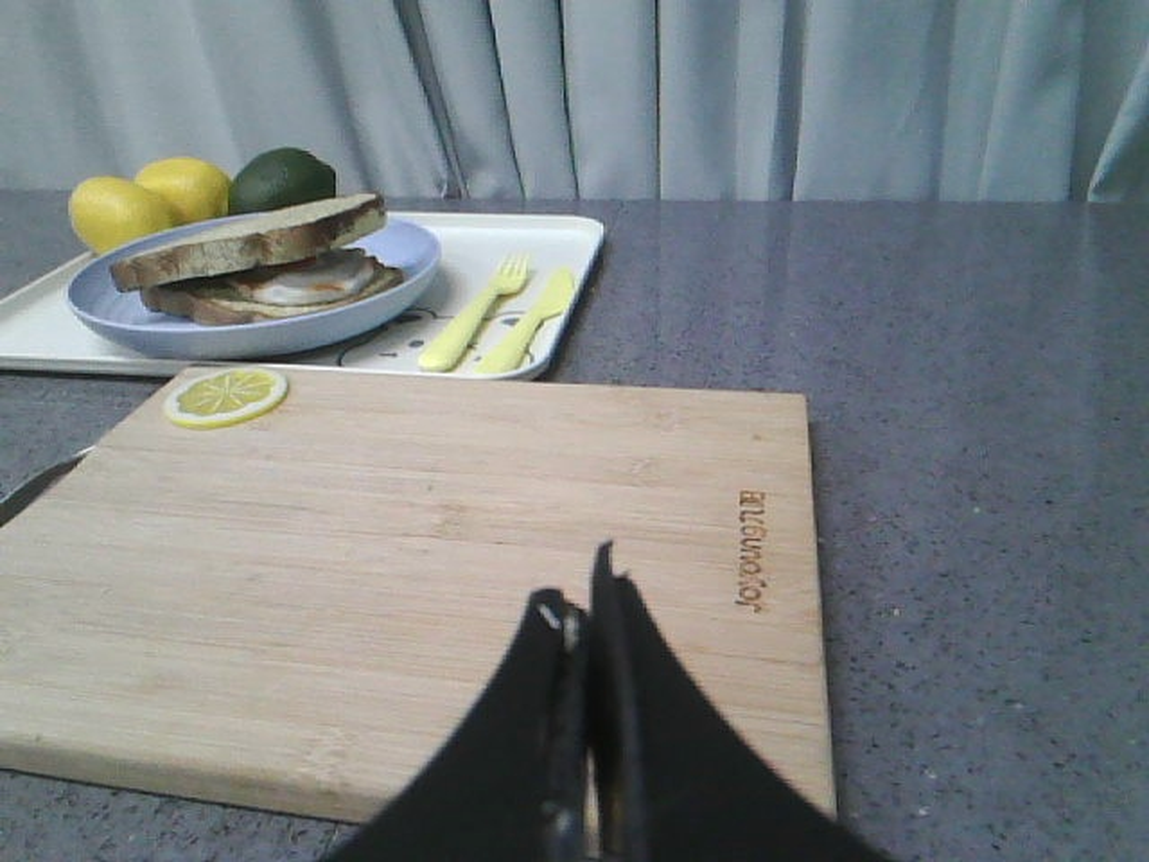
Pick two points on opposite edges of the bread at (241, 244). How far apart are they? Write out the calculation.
Actual size ≈ 16.2 cm
Edge pixels: (111, 274), (384, 213)
Size in the image = √((384 − 111)² + (274 − 213)²) = 280 px
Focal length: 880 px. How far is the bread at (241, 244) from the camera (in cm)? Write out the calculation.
Depth = focal length × actual size / size in the image = 880 × 16.2 / 280 = 50.9 cm
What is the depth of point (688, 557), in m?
0.327
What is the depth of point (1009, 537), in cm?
35.4
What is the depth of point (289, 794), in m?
0.257
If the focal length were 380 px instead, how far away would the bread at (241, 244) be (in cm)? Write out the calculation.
Depth = focal length × actual size / size in the image = 380 × 16.2 / 280 = 22.0 cm
